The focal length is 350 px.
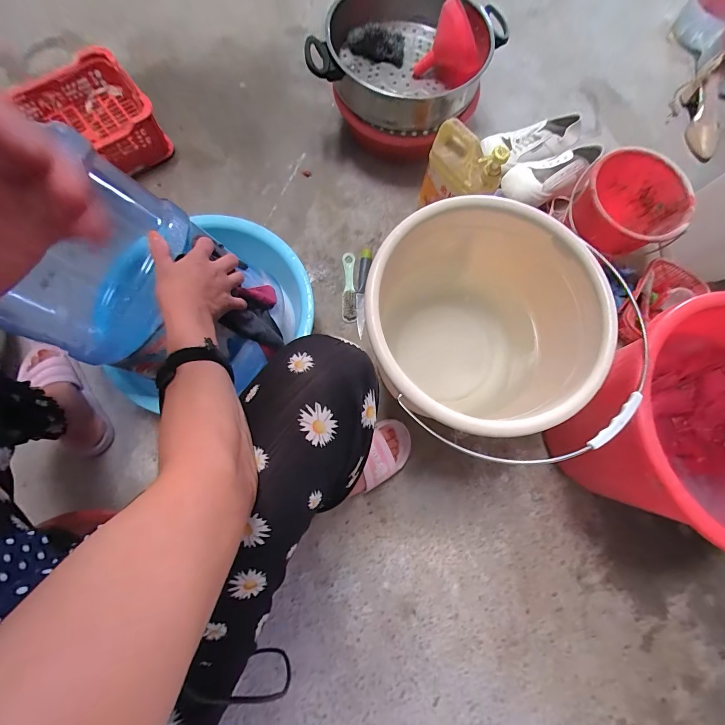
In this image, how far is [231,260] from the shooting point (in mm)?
461

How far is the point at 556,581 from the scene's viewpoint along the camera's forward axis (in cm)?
66.1

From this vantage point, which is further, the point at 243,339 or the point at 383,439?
the point at 383,439

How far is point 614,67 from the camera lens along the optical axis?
96.1cm

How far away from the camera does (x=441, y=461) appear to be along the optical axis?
2.285ft

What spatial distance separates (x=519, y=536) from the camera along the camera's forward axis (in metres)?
0.677

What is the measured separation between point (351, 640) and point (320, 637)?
5.5 cm

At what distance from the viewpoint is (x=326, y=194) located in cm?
82.0

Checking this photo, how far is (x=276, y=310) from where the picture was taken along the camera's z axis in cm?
57.2

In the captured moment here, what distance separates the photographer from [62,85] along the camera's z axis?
0.796 meters

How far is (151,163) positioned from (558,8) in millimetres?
1200

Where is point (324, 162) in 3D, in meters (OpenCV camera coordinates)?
(-0.093, -0.488, 0.854)

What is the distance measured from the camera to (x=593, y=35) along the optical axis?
0.977 meters

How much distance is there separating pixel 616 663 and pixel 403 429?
0.562m

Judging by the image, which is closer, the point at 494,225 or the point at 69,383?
the point at 494,225

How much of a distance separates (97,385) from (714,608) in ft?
4.169

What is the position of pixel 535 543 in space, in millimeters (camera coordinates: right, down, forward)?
(331, 347, 674)

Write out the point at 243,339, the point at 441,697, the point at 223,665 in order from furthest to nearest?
the point at 441,697 → the point at 243,339 → the point at 223,665

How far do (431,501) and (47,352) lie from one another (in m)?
0.807

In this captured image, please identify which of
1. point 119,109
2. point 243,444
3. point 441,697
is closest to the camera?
point 243,444

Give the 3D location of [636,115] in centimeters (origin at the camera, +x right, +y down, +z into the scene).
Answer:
(73.0, -65.8, 93.6)

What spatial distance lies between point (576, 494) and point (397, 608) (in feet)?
1.357

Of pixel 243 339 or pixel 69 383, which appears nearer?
pixel 243 339
